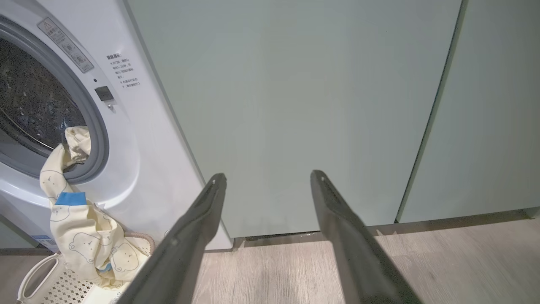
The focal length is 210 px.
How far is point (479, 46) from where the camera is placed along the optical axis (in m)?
0.271

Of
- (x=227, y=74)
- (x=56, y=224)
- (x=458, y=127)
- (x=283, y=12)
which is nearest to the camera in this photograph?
(x=283, y=12)

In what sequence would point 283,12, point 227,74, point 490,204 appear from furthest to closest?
point 490,204
point 227,74
point 283,12

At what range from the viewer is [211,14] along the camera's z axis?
24.6 cm

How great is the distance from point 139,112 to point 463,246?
2.681ft

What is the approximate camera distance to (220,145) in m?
0.358

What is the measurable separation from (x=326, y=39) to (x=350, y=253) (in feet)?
0.909

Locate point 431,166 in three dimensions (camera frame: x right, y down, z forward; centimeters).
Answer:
(33.7, 3.0, 40.3)

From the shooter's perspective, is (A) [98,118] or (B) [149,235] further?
(B) [149,235]

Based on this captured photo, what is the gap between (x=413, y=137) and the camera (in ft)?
1.184

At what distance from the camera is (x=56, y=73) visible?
296 mm

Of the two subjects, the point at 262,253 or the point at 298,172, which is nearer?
the point at 298,172

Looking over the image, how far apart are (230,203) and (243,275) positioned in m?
0.227

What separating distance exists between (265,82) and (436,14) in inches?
9.68

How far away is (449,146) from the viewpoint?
0.374 meters

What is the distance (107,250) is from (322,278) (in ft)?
1.679

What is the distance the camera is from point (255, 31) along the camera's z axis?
0.259 m

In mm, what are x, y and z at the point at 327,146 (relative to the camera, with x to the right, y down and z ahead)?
(110, -10, 367)

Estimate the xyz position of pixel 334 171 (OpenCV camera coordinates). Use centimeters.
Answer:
(13.5, 3.9, 40.3)

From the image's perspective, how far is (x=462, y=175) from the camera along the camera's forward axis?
0.417 m

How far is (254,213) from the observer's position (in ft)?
1.550

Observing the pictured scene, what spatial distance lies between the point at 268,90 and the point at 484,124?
0.399 meters

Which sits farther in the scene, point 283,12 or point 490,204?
point 490,204
